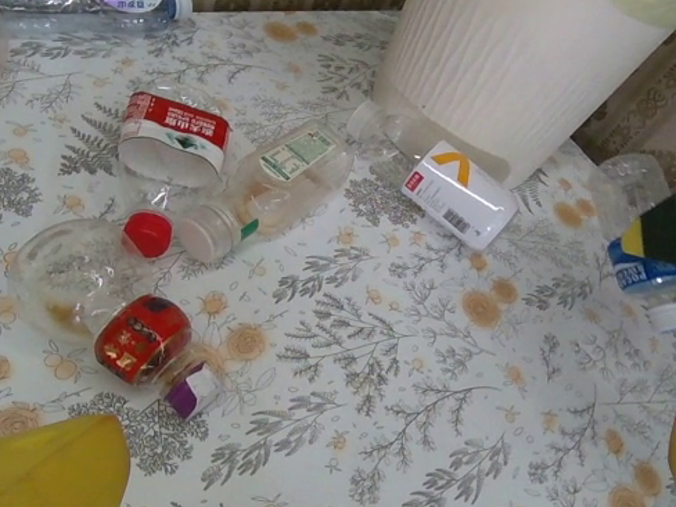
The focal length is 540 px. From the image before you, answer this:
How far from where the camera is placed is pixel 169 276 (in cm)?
41.6

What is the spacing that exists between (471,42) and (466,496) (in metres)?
0.37

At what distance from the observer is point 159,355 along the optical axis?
331 mm

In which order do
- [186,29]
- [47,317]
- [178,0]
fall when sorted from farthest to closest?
[186,29], [178,0], [47,317]

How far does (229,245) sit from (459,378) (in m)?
0.21

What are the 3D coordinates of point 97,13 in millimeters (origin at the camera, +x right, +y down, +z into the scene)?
(-223, -224, 513)

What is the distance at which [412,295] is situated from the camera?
48.1cm

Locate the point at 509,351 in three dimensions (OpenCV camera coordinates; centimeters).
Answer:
(15.5, 8.8, 47.9)

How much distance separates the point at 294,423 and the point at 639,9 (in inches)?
15.99

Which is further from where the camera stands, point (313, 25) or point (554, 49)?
point (313, 25)

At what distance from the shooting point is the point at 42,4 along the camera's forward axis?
49.1 cm

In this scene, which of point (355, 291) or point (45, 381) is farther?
point (355, 291)

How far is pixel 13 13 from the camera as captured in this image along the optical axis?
19.04 inches

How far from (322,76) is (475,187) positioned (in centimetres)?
24.3

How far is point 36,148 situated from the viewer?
0.44 metres

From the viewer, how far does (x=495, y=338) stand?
48.2 cm

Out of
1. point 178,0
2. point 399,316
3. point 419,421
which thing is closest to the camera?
point 419,421

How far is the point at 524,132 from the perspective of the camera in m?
0.52

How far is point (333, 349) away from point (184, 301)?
11.7 cm

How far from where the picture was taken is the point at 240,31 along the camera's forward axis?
0.62 meters

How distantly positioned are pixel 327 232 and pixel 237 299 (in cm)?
11.0

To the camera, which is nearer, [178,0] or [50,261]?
[50,261]

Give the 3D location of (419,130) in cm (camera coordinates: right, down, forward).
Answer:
(8.5, -12.8, 55.7)
